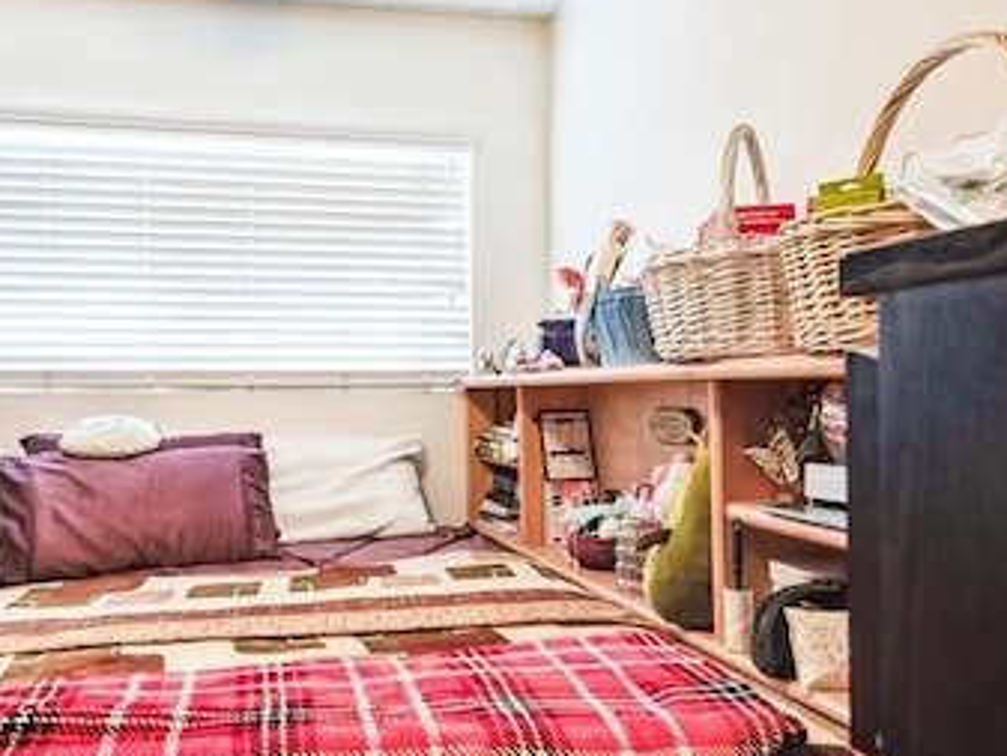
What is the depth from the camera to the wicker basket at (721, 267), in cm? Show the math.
Opposite edges: (738, 123), (773, 355)
True size across the line of sight ≈ 37.1 cm
Size in the image = sqrt((773 - 738)^2 + (355 - 123)^2) = 235 px
Focal length ≈ 880 px
Distance from the camera = focal length * true size / size in the image = 880 * 37.1 / 235 = 138.9 cm
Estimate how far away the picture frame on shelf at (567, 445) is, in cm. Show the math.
Opposite edges: (567, 409), (567, 481)
True size across the line of sight ≈ 18.9 cm
Size in the image = 481 - 409 = 72 px
Distance from the camera = focal length * true size / size in the image = 880 * 18.9 / 72 = 231.0 cm
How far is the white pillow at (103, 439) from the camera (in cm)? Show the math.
Opposite edges: (59, 437), (163, 437)
True size across the line of sight ≈ 27.8 cm
Size in the image = 163 - 59 = 104 px
Distance from the camera = focal length * true size / size in the image = 880 * 27.8 / 104 = 235.2 cm
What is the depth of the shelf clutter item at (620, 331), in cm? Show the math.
Opposite edges: (611, 287), (629, 365)
True size across the line of sight ≈ 16.2 cm
Size in the image = sqrt((629 - 611)^2 + (365 - 287)^2) = 80 px
Distance from the camera = focal length * true size / size in the image = 880 * 16.2 / 80 = 178.2 cm
